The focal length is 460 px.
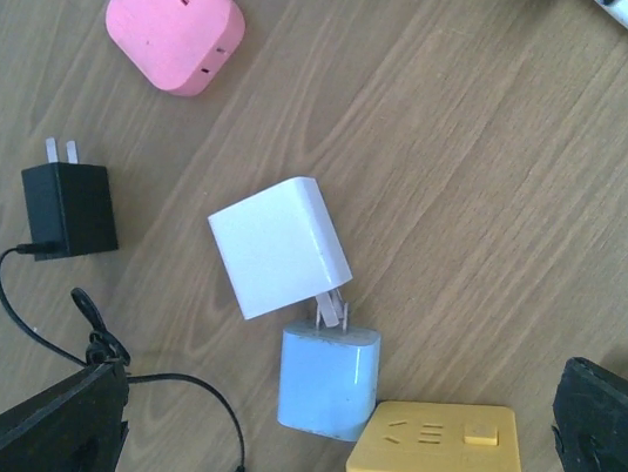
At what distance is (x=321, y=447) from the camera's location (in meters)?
0.23

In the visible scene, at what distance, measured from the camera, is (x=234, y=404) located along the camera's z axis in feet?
0.80

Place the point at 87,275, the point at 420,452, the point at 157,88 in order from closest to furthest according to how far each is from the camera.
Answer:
1. the point at 420,452
2. the point at 157,88
3. the point at 87,275

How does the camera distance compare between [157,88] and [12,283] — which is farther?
[12,283]

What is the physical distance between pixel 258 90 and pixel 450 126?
9.6 centimetres

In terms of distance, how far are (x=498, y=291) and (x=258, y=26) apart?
6.67 inches

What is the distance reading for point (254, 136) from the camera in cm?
23.1

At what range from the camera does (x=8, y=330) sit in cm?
30.2

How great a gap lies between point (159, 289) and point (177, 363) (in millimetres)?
42

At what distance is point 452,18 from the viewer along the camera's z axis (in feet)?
0.64

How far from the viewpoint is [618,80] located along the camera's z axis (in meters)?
0.17

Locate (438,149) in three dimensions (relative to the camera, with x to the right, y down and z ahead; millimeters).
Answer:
(55, -38, 199)

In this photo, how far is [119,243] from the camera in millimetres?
266

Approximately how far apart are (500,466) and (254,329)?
5.13 inches

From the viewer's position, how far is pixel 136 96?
25.6cm

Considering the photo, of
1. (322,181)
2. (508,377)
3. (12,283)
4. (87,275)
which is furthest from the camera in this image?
(12,283)

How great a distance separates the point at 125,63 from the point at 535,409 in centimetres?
26.9

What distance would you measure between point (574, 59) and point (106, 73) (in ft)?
0.78

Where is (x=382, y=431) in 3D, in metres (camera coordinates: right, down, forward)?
(0.027, 0.078, 0.184)

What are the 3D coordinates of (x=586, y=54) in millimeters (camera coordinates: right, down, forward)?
(109, -73, 176)

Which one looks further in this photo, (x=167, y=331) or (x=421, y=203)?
(x=167, y=331)

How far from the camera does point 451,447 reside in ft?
0.54

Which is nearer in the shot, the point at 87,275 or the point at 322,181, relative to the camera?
the point at 322,181
